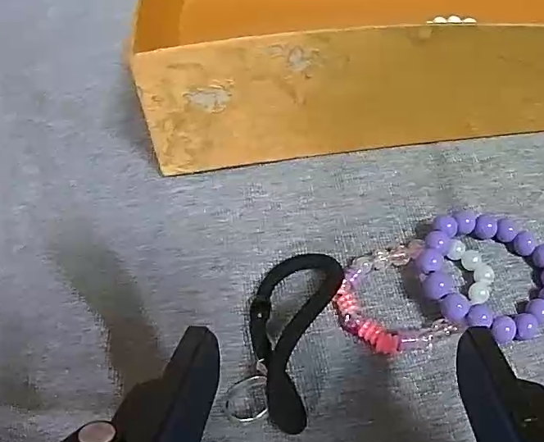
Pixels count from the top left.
Given 10 cm, is the surface at (167, 86) nearer the camera than that? Answer yes or no.
no

Which one is closer to the lens, the surface at (337, 124) or the surface at (413, 293), in this image? Tell me briefly.
Going with the surface at (413, 293).

How far does the surface at (247, 61) lie from the point of view of this shot? Answer in a sentence.
I'd say 17.7 cm.

How much distance separates the camera from the surface at (9, 379)? Tell me briefly.
Looks like 16.7 cm.

From the camera, how far is the surface at (65, 167)? Tell me briefly.
Looks like 23.3 cm.

I'd like the distance from the camera to the surface at (110, 84). Answer in a sentence.
Its depth is about 27.4 cm.

